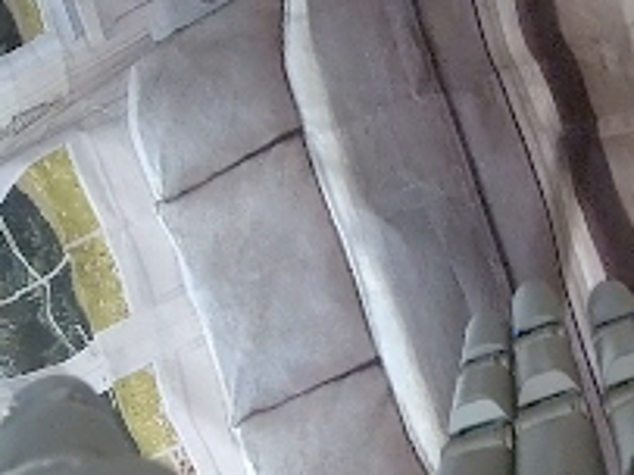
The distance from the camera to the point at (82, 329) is 71 cm.
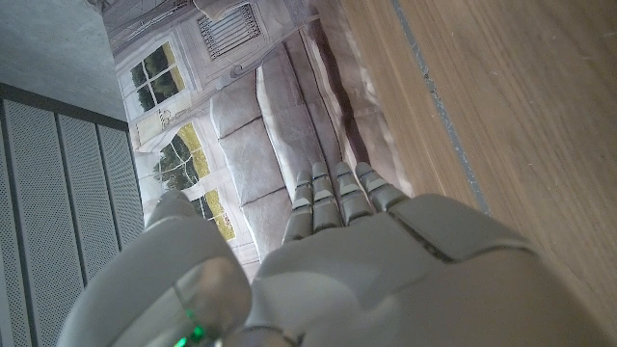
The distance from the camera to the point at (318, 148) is 56 cm.
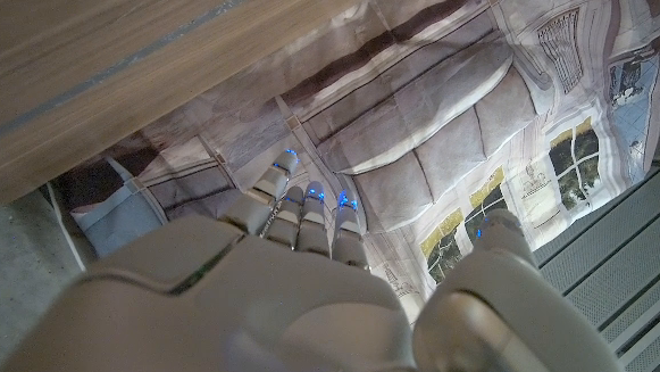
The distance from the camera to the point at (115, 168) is 54 cm.
